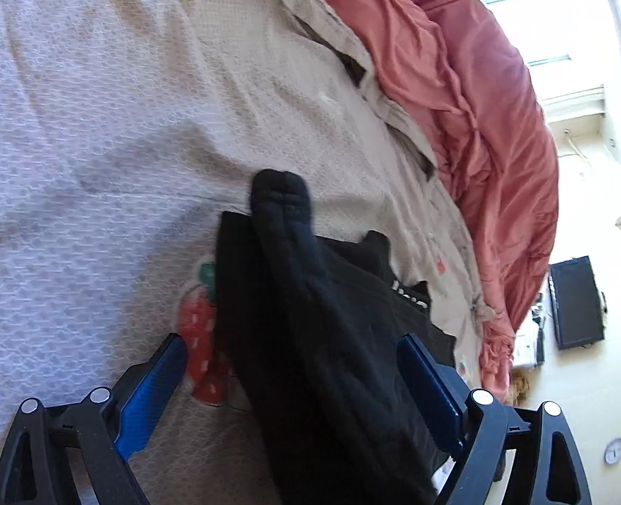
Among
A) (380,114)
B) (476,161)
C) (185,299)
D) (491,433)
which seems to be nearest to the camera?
(491,433)

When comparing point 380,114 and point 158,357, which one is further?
point 380,114

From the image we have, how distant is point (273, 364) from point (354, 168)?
18.3cm

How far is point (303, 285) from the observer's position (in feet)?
0.319

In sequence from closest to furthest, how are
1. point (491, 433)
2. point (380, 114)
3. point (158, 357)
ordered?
point (491, 433)
point (158, 357)
point (380, 114)

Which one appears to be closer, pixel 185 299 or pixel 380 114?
pixel 185 299

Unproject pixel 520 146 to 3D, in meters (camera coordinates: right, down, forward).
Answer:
(0.498, -0.252, 0.495)

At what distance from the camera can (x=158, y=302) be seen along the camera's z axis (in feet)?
0.318

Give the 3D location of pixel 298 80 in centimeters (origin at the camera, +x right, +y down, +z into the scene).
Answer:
(-0.7, -14.6, 20.8)

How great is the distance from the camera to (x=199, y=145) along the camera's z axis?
11.9 cm

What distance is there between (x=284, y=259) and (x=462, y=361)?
602 millimetres

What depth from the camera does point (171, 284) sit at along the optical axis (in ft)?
0.339

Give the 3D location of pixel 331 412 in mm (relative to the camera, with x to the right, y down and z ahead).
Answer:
(8, 52, 82)

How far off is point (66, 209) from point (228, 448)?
0.121 meters

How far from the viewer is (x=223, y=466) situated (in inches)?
3.82

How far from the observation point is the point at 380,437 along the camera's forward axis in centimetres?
7.8

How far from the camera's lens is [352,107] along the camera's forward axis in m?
0.287

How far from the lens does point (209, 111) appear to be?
0.127 metres

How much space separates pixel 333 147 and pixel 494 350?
3.659 feet

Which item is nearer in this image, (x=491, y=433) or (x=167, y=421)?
(x=491, y=433)

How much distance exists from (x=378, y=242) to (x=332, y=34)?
23.4cm

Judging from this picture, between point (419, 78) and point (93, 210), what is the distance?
45.0 centimetres

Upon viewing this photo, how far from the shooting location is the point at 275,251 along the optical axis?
0.337 feet
